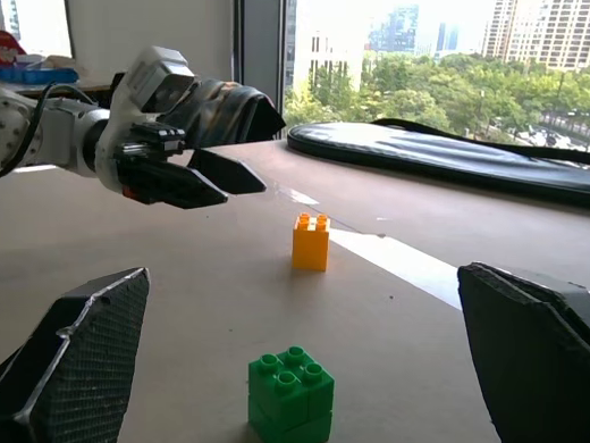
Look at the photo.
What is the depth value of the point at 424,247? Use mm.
451 mm.

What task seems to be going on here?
Robot arms handling toy blocks

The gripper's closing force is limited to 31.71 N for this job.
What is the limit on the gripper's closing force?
31.71 N

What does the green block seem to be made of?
Plastic

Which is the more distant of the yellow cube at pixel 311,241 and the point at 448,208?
The point at 448,208.

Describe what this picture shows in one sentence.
A gripper's view of a tabletop with a green and an orange toy block, another robot arm reaching in from the left, and trees and buildings outside a window.

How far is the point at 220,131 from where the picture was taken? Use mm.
1076 mm.

